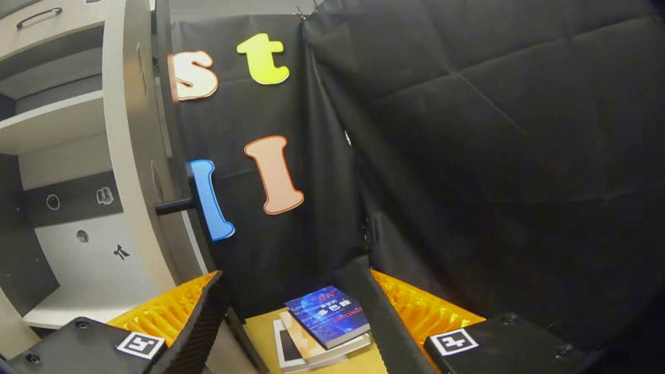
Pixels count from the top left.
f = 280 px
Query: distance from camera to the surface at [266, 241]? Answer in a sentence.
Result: The surface at [266, 241] is at a depth of 935 mm.
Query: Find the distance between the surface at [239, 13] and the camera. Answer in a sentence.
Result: In this image, the depth of the surface at [239, 13] is roughly 890 mm.
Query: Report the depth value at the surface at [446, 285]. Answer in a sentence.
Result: The surface at [446, 285] appears at a camera distance of 806 mm.
